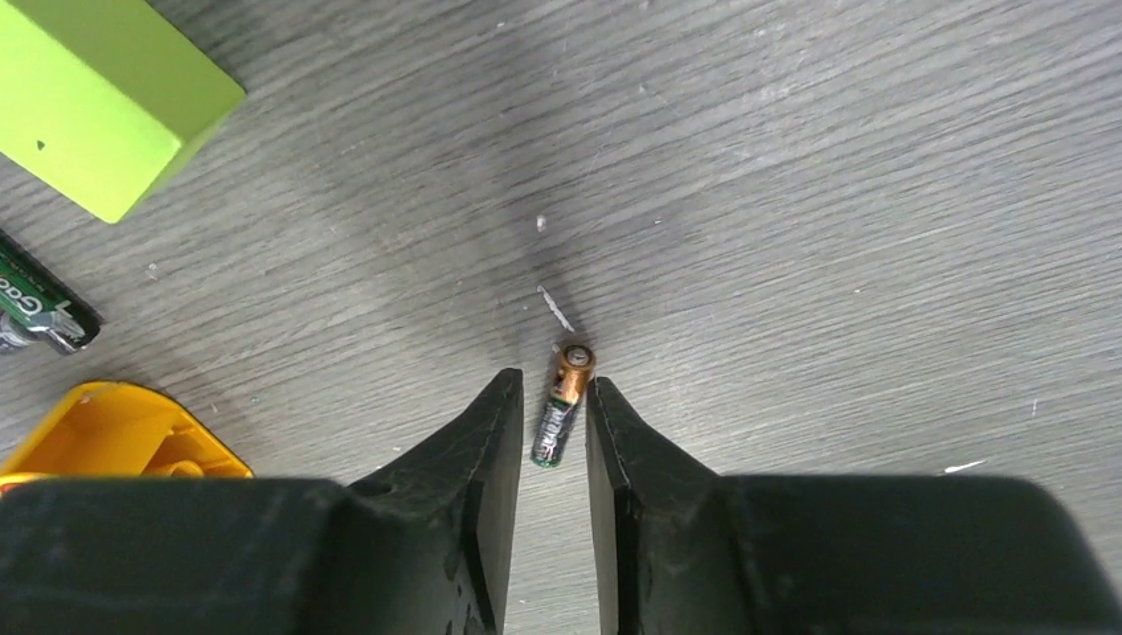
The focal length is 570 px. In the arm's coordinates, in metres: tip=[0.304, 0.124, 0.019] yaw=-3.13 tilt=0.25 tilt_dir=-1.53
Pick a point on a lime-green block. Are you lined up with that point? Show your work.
Lime-green block: at (118, 98)
Where the gripper would land: (553, 367)
Offset right in the image ≈ -0.066 m
Offset up in the image ≈ 0.078 m
Image right, in the arm's axes = (cos(yaw), sin(yaw)) = (cos(-3.13), sin(-3.13)) = (-1.000, -0.012)
Image up, in the arm's axes = (-sin(yaw), cos(yaw)) = (0.012, -1.000)
Move = offset right * image right + offset up * image up = -0.066 * (-1.000, -0.012) + 0.078 * (0.012, -1.000) = (0.067, -0.077) m
Goal = tip + move = (0.304, 0.124) + (0.067, -0.077) = (0.371, 0.047) m
Length of the move = sqrt(0.067^2 + (-0.077)^2) = 0.102 m
Lined up (within 0.02 m)? 0.102 >= 0.02, so no
